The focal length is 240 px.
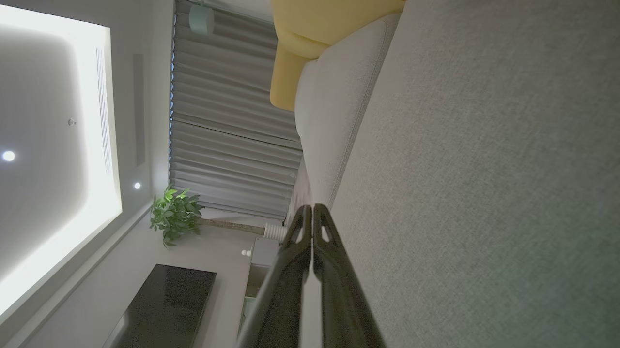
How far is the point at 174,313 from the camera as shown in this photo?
2.358m

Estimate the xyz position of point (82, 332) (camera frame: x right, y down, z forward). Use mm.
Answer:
(-2091, 1279, 2068)

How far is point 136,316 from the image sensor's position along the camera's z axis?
2249 millimetres

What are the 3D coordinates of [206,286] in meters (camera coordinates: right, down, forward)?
(-1.191, 1.059, 2.698)

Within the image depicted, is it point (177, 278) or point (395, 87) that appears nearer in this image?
point (395, 87)

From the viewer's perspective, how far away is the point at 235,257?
3.279 m

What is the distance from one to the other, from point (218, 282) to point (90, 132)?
2.143 meters

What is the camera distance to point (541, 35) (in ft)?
0.406

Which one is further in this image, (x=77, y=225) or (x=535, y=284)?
(x=77, y=225)

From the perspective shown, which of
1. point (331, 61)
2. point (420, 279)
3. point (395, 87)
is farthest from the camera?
point (331, 61)

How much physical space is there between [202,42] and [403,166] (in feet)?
12.626

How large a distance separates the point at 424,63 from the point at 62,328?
3298mm

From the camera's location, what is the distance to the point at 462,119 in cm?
16.9

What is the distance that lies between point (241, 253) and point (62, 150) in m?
2.215

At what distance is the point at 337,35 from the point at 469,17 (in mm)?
1012

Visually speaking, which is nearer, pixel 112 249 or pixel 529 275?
pixel 529 275

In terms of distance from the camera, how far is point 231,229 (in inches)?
143.16

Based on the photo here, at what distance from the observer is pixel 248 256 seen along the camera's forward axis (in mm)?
3349

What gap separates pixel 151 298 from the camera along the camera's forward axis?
7.995 ft

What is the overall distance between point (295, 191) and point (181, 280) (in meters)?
1.975

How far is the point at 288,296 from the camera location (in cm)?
6.4

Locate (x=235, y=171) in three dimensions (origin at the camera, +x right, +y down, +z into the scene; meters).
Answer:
(-1.251, -0.363, 3.949)

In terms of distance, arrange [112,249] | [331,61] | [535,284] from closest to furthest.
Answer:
[535,284]
[331,61]
[112,249]
